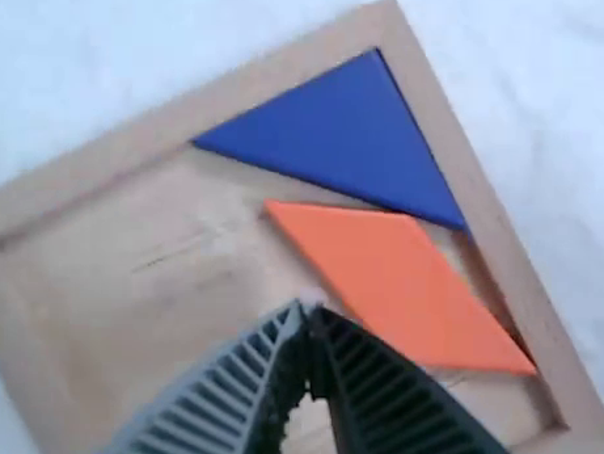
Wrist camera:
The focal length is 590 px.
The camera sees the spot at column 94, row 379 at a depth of 15 centimeters.
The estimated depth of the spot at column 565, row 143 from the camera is 14 centimeters.
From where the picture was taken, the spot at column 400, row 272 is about 14 centimeters away.
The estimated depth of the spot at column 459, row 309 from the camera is 14 centimeters.
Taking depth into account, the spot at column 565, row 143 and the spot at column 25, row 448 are 15 centimeters apart.
